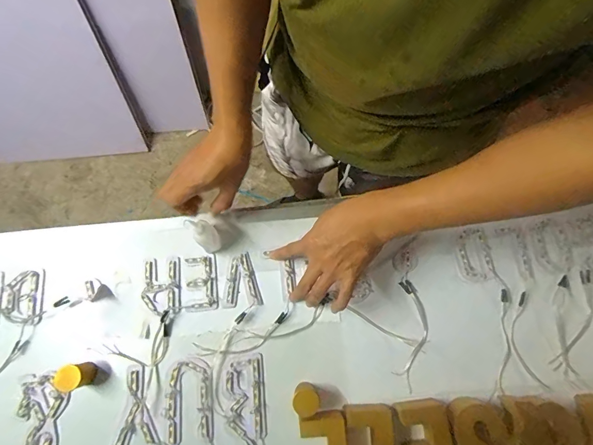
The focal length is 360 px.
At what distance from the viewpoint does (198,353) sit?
20.00 inches

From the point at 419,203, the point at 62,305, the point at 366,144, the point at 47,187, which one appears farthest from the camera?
the point at 47,187

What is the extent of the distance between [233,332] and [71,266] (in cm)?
26.1

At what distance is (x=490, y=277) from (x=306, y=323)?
0.275 metres

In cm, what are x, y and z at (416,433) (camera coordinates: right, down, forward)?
(15.5, 27.4, 47.0)

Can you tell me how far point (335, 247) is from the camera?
44.6cm

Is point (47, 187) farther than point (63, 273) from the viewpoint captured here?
Yes

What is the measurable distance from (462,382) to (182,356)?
386 millimetres

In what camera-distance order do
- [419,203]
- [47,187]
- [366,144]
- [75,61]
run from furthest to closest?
[75,61] → [47,187] → [366,144] → [419,203]

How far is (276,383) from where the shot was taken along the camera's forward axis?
49.9 centimetres

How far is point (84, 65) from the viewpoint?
70.09 inches

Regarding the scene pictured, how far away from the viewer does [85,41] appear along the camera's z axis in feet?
5.582

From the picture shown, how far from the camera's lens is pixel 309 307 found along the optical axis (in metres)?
0.523

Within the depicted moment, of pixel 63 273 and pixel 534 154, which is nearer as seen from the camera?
pixel 534 154

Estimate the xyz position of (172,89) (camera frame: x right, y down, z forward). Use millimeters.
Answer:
(-502, -536, 1459)

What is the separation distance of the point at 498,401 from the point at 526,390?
1.67 inches

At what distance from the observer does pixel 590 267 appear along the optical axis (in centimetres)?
52.0

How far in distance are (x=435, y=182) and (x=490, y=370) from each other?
29.6 centimetres

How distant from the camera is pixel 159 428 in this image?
0.482 m

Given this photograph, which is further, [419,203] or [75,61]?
[75,61]

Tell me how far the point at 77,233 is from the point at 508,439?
2.182ft

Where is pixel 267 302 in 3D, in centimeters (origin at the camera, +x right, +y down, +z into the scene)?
(-4.3, 11.7, 52.8)

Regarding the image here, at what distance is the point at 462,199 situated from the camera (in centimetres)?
35.5
